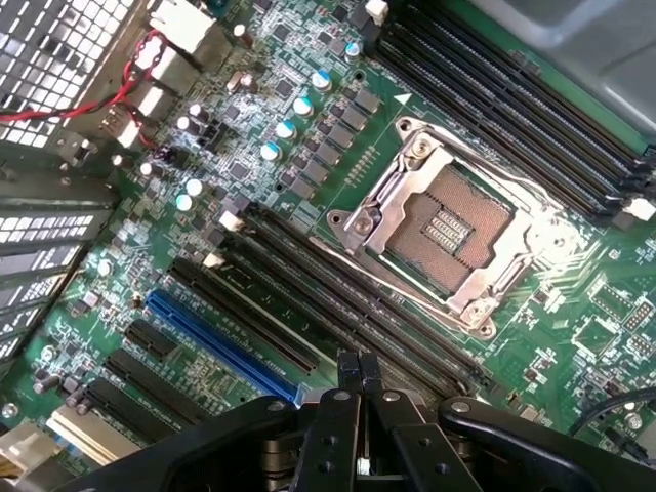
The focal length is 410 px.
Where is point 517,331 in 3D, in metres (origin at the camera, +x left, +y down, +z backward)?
(-0.095, 0.040, -0.200)

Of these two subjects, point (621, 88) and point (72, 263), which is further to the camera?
point (72, 263)

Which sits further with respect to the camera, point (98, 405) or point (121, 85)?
point (98, 405)

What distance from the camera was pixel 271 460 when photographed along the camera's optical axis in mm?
98

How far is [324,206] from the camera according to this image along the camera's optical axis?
20.1 cm

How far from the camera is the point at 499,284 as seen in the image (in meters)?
0.194

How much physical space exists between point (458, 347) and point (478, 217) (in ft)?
0.215

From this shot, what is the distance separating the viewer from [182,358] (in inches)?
8.42

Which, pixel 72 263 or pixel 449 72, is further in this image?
pixel 72 263

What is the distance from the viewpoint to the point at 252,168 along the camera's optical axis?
7.93 inches

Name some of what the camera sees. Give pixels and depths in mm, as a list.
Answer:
- silver processor socket (446, 231): 197 mm

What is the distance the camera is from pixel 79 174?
0.191 m

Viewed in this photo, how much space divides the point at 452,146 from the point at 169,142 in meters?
0.139

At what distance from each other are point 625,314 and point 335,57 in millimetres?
189

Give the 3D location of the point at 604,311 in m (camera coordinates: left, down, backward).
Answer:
(-0.136, 0.030, -0.196)

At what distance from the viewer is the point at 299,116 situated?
195 mm

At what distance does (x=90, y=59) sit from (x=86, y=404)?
167mm

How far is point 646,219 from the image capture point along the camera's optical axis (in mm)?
176
